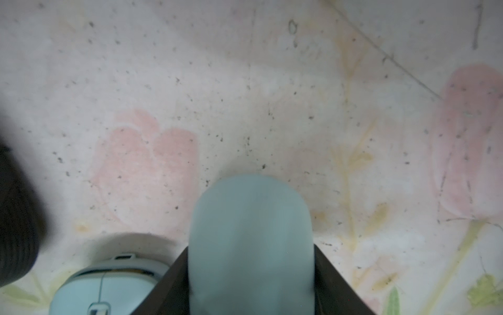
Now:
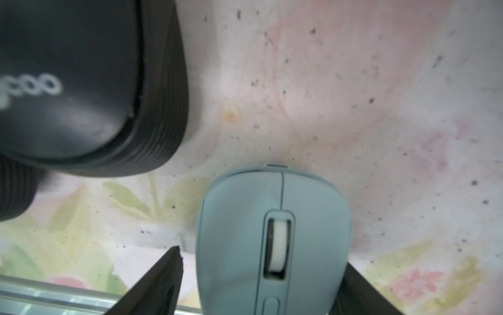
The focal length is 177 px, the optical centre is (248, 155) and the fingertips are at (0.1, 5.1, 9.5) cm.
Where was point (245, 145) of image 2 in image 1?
[100, 244]
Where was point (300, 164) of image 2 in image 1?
[146, 250]
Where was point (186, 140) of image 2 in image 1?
[53, 246]
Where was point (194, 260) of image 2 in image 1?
out of view
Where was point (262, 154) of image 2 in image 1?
[115, 248]
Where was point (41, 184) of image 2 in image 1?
out of view
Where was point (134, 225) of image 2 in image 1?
[29, 312]
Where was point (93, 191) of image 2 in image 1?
out of view
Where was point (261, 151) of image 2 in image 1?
[113, 246]
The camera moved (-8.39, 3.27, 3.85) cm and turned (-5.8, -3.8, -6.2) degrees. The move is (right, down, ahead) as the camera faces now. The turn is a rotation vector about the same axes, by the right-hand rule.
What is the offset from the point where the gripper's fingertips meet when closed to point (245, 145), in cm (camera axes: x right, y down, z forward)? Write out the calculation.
Same point in image 1: (100, 244)
Lens distortion: small
With the camera's turn undone = (100, 244) rotated by (5.8, 3.8, 6.2) degrees = (117, 205)
Disparity in x = 117 - 245 = -128 px
Pixels from centre = 117 - 248 = -131 px
Depth = (focal length · move right - pixels from centre · move ahead) / disparity = (177 · (-8.39) - (-131) · 3.85) / (-128) = (-1485.03 - (-504.35)) / (-128) = -980.68 / (-128) = 7.7 cm
Right of the camera = (x - centre x) · depth / focal length = (245 - 248) · 7.7 / 177 = -0.1 cm
Down from the camera = (y - centre y) · depth / focal length = (145 - 155) · 7.7 / 177 = -0.4 cm
Offset = (right, down, depth) - fingertips = (-0.1, -0.4, 7.7) - (0.1, 5.1, 9.5) = (-0.2, -5.5, -1.8) cm
Is that point where the fingertips would close? no
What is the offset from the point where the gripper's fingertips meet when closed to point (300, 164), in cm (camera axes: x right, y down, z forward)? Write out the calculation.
Same point in image 1: (146, 250)
Lens distortion: small
With the camera's turn undone = (146, 250) rotated by (5.8, 3.8, 6.2) degrees = (157, 215)
Disparity in x = 157 - 300 = -143 px
Pixels from centre = 157 - 248 = -91 px
Depth = (focal length · move right - pixels from centre · move ahead) / disparity = (177 · (-8.39) - (-91) · 3.85) / (-143) = (-1485.03 - (-350.35)) / (-143) = -1134.68 / (-143) = 7.9 cm
Right of the camera = (x - centre x) · depth / focal length = (300 - 248) · 7.9 / 177 = 2.3 cm
Down from the camera = (y - centre y) · depth / focal length = (164 - 155) · 7.9 / 177 = 0.4 cm
Offset = (right, down, depth) - fingertips = (2.3, 0.4, 7.9) - (0.1, 5.1, 9.5) = (2.2, -4.7, -1.6) cm
Is that point where the fingertips would close? no
